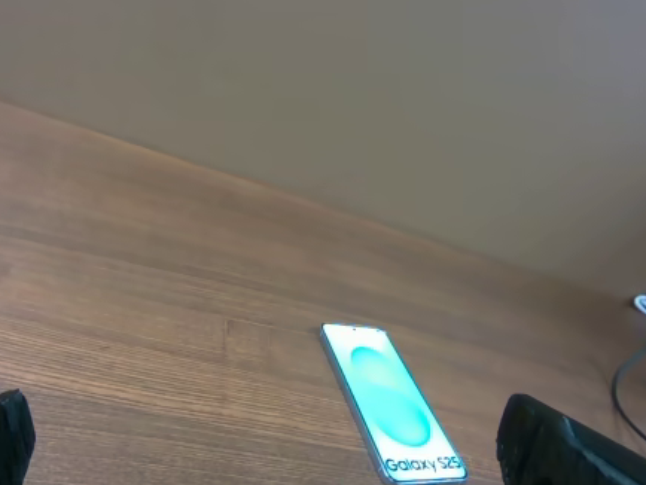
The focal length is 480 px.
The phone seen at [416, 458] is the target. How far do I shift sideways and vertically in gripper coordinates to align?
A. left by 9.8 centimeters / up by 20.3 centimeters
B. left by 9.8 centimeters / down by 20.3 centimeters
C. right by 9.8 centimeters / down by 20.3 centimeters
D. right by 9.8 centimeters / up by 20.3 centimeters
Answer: C.
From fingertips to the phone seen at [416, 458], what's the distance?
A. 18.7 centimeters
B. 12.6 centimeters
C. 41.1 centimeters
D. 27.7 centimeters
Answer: D.
